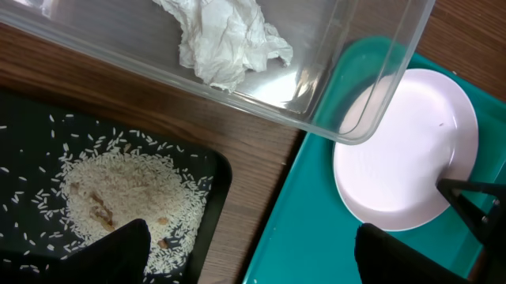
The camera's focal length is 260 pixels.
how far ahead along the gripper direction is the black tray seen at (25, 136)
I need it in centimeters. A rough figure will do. Approximately 13cm.
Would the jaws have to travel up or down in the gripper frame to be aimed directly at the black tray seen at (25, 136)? Down.
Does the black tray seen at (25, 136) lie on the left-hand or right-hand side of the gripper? Left.
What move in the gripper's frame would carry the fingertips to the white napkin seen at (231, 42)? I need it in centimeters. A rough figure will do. Left 2cm, up 5cm, forward 16cm.
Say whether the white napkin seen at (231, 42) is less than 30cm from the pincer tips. Yes.
